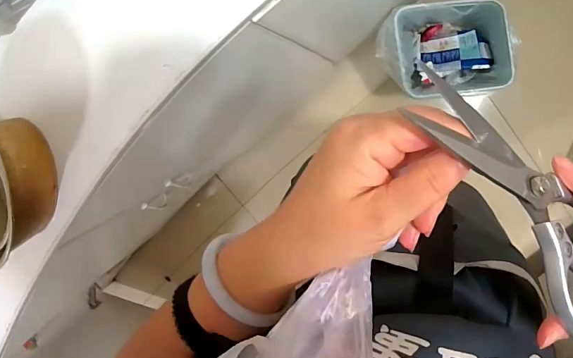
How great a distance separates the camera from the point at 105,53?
42.6cm

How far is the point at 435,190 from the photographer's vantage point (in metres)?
0.184

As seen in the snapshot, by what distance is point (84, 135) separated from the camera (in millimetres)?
452

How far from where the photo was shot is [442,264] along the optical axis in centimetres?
34.5

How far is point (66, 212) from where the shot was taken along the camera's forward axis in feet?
1.595

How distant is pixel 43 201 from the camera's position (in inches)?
18.80

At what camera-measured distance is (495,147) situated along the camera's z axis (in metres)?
0.189

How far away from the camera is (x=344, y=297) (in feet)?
0.727
